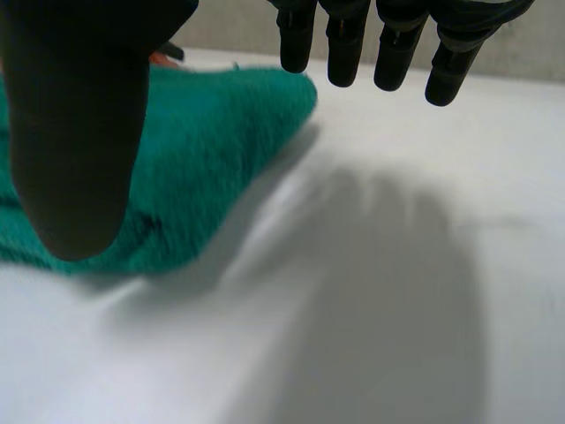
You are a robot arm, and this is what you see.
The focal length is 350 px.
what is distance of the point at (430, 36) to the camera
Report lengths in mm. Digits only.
527
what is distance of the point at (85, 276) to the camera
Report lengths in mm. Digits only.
145
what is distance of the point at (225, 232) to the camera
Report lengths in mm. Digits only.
162
